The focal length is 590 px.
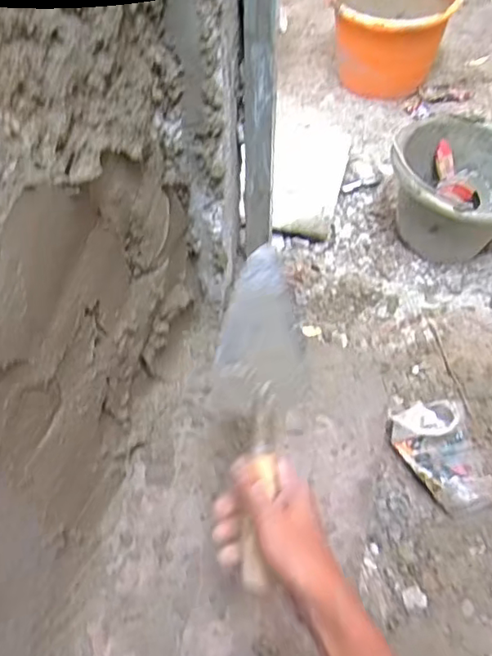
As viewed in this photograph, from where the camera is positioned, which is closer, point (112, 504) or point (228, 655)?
point (228, 655)

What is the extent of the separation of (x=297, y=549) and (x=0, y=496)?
241 mm

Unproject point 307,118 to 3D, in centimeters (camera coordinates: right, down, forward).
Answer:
(13.5, -45.7, 128.0)

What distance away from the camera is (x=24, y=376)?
466mm

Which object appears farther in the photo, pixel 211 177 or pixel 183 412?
pixel 183 412

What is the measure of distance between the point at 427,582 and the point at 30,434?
1.599 feet

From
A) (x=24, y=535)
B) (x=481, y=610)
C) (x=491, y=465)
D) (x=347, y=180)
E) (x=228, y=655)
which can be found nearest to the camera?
(x=24, y=535)

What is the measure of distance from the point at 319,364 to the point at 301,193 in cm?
35.8

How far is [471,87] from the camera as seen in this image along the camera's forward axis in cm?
135.3

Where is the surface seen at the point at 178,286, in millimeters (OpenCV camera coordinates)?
(-91, -56, 792)

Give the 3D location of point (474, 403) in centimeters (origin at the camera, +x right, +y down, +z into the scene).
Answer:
(32.1, 10.6, 83.7)

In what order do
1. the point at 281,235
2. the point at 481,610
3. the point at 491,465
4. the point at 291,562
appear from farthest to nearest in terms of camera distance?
the point at 281,235 > the point at 491,465 > the point at 481,610 > the point at 291,562

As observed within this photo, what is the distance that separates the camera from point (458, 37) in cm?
146.5

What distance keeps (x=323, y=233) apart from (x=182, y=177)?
36.0 cm

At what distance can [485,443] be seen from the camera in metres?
0.81

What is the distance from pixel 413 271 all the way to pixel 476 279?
106 millimetres

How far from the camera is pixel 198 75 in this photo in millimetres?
614

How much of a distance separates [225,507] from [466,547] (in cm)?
35.6

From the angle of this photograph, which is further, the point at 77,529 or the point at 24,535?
the point at 77,529

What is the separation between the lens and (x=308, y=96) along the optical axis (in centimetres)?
131.9

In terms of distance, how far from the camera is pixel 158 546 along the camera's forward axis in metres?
0.69

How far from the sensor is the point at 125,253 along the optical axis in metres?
0.62

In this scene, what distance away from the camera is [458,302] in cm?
94.4
